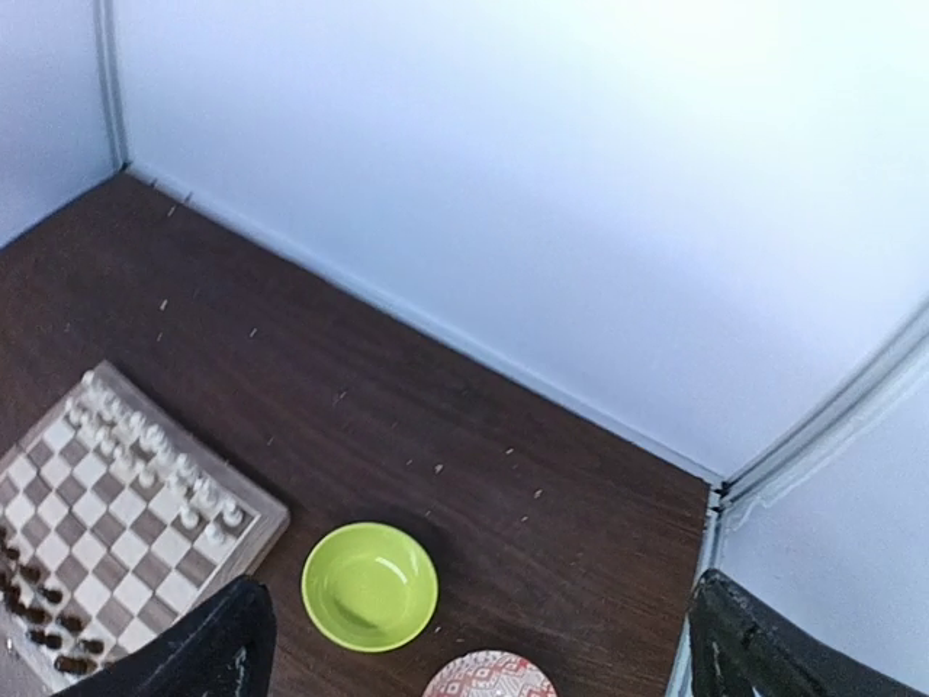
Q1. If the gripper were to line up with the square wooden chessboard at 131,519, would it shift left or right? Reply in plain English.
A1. The square wooden chessboard at 131,519 lies to the gripper's left.

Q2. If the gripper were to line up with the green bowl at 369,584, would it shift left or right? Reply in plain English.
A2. The green bowl at 369,584 lies to the gripper's left.

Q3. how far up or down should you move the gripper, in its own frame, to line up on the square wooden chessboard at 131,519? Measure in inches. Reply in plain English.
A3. The up/down offset of the square wooden chessboard at 131,519 from the tool axis, in gripper coordinates, is 8.1 in down.

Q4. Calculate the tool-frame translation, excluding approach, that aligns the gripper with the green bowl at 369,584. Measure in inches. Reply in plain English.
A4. The in-plane displacement from the gripper axis to the green bowl at 369,584 amounts to 3.7 in left and 10.7 in down.

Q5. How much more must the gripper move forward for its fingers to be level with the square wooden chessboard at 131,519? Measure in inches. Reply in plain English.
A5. To be level with the square wooden chessboard at 131,519, the gripper must still advance 8.0 in.

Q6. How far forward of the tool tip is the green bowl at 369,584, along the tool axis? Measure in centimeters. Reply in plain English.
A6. The forward distance from the fingertips along the approach axis to the green bowl at 369,584 is 22.0 cm.

